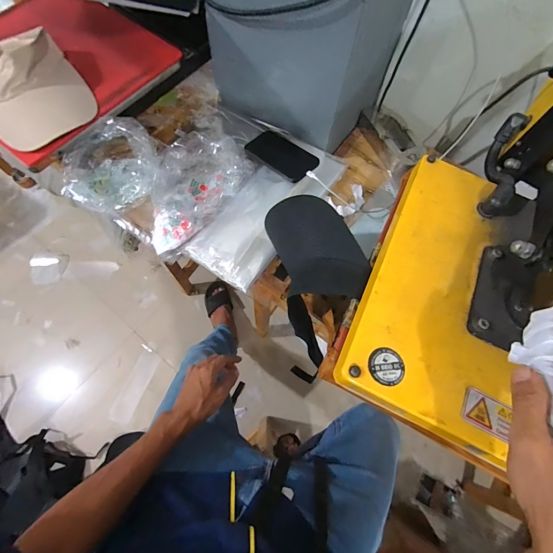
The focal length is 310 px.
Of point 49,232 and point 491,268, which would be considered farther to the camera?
point 49,232

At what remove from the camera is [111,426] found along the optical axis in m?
1.192

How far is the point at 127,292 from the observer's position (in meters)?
1.351

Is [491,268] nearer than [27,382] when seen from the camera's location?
Yes

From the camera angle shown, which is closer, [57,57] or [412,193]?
[412,193]

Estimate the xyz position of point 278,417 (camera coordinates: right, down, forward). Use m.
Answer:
(0.009, 0.552, 1.231)

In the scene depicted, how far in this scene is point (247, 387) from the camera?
48.91 inches

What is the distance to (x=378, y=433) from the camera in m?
0.643

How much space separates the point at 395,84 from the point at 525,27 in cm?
23.1

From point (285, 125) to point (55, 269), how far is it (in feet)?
4.025

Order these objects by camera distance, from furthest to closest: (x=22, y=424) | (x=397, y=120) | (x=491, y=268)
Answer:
(x=22, y=424) → (x=397, y=120) → (x=491, y=268)

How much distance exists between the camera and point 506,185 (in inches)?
17.98

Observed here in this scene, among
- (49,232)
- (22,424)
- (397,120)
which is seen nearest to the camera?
(397,120)

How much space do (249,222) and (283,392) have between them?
0.864 metres

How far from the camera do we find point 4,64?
545 millimetres

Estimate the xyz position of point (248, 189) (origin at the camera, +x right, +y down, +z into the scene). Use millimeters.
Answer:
(-57, -177, 639)

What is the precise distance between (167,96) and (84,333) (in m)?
1.036

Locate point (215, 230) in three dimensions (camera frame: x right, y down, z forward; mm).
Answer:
(-119, -89, 609)

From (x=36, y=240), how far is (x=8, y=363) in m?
0.555

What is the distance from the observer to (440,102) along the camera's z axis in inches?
27.17

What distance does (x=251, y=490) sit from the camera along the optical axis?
0.465 meters

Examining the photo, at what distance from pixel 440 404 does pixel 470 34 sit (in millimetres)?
651

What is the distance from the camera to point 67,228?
4.908 feet
